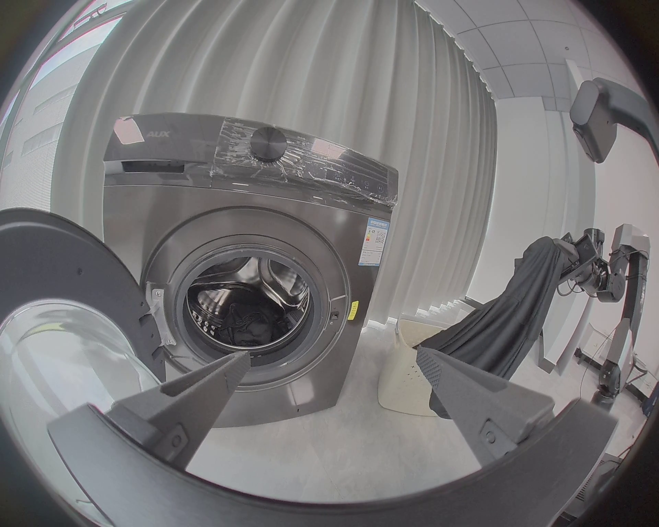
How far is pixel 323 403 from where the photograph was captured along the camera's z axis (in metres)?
0.538

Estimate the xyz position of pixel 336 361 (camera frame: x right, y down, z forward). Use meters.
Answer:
(0.023, 0.289, 0.485)

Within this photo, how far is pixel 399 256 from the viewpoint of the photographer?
110.7cm

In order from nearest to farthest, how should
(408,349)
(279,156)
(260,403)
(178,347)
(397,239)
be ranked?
(279,156)
(178,347)
(260,403)
(408,349)
(397,239)

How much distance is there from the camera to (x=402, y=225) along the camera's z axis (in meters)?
1.044

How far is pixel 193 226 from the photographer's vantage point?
246mm

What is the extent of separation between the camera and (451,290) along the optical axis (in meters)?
1.677

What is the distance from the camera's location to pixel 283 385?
0.430 meters

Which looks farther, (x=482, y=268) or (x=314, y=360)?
(x=482, y=268)

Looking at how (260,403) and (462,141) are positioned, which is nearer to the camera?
(260,403)

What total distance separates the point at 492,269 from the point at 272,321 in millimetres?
2474

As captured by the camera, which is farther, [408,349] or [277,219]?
[408,349]

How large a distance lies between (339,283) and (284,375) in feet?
0.975

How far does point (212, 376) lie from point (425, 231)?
52.46 inches

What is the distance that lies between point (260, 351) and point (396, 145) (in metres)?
1.142

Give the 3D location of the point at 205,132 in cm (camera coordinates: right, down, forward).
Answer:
(-19.0, -20.3, 20.1)

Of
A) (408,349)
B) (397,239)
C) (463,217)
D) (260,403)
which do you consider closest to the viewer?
(260,403)

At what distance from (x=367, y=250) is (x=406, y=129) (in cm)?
92.2

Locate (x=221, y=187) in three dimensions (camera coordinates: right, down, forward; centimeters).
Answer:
(-16.9, -11.9, 24.1)

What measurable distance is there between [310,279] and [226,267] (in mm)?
355

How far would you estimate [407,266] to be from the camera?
47.55 inches

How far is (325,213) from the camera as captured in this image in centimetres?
32.9

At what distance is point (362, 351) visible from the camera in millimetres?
952
